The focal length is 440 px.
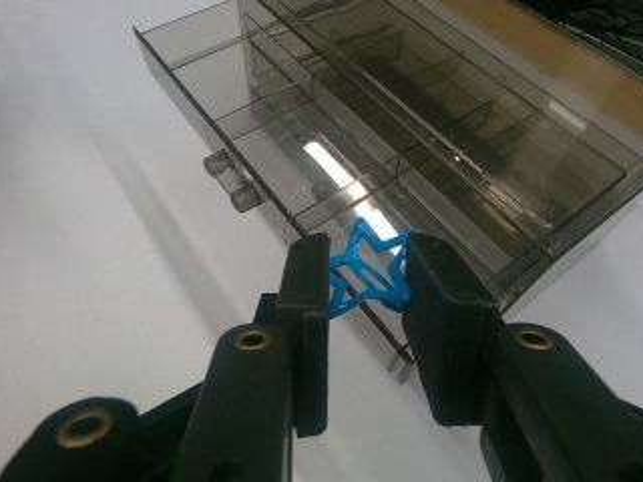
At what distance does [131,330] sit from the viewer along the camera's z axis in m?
0.246

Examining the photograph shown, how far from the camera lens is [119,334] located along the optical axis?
0.803 feet

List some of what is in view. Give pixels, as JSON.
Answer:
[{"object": "pulled-out drawer", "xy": [228, 129]}]

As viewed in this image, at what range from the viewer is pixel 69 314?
0.250m

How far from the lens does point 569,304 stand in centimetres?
26.4

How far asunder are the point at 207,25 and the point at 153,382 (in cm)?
20.6

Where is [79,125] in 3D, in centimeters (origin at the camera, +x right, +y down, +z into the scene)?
(-18.5, -8.8, 33.2)

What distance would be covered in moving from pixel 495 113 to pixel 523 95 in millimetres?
21

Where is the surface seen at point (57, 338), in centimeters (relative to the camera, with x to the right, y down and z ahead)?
(-14.8, 5.4, 24.2)

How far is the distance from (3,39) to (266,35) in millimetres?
289

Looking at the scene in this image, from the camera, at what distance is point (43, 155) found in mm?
314

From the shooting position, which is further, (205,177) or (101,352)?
(205,177)

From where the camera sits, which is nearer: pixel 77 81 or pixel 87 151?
pixel 87 151

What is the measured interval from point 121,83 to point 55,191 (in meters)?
0.117

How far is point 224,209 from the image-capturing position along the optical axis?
0.294m

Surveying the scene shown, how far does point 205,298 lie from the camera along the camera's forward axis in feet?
0.848

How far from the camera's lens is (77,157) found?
0.314 metres

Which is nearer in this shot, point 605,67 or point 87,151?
point 605,67
